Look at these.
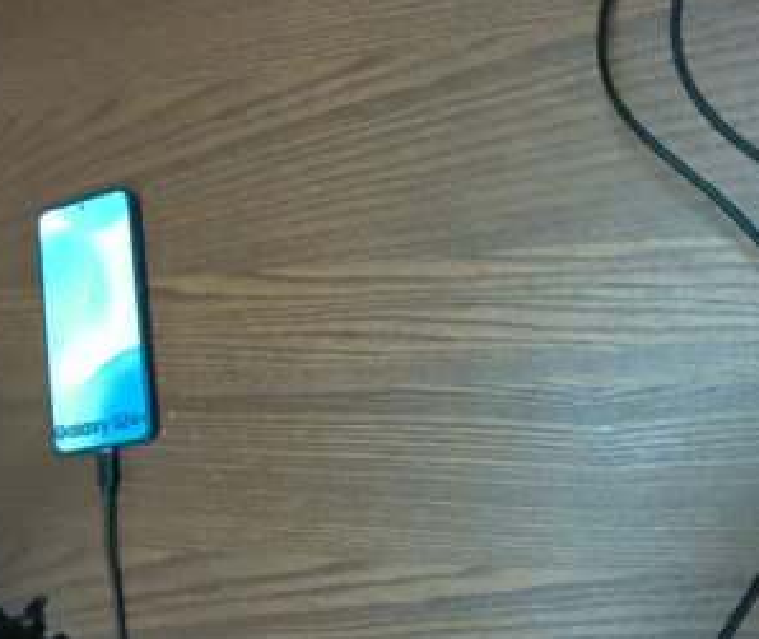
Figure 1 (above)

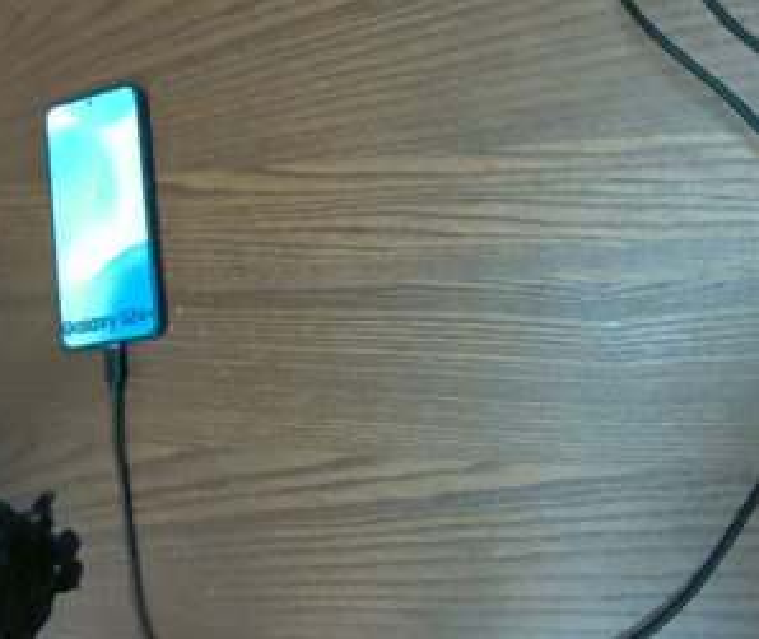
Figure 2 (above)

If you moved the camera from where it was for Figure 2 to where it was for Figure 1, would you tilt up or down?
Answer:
Up
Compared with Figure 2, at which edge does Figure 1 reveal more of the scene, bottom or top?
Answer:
Top
